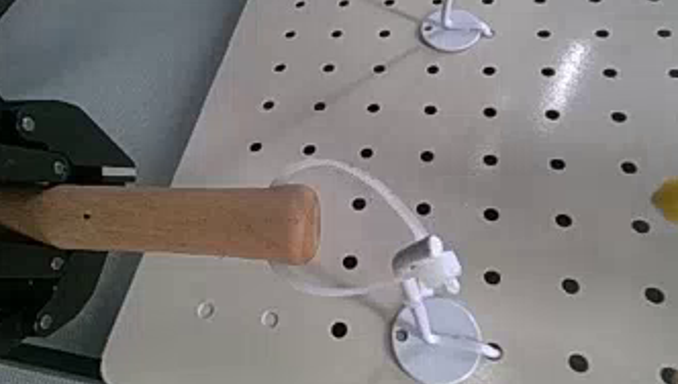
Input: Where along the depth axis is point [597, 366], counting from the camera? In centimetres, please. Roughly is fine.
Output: The camera is 16 cm from point [597, 366].
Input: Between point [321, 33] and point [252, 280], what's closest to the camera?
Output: It's point [252, 280].
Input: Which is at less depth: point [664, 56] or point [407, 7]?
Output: Point [664, 56] is nearer the lens.
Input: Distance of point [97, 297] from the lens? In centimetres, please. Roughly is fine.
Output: Roughly 23 cm from the viewpoint.
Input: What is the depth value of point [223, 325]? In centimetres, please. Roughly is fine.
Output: About 18 cm from the camera.
